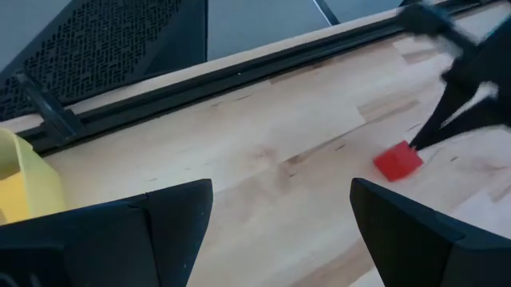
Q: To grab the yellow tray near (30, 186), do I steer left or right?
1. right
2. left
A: 2
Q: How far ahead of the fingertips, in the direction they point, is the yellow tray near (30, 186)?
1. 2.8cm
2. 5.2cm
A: 2
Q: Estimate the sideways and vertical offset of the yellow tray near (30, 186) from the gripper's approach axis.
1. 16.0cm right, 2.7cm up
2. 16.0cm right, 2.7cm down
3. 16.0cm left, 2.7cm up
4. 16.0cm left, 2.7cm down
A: 4
